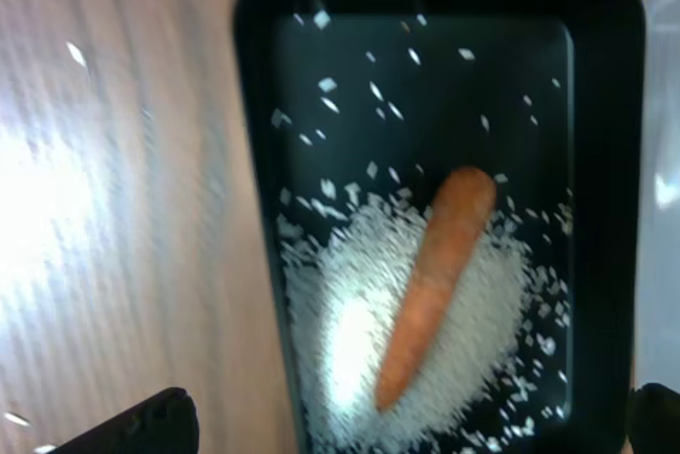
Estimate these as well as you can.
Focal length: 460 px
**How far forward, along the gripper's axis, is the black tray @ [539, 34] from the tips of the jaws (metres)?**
0.194m.

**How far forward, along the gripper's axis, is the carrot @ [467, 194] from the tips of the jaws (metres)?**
0.132m.

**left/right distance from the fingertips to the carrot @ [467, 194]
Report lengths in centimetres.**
2.8cm to the right.

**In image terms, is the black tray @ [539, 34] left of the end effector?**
No.

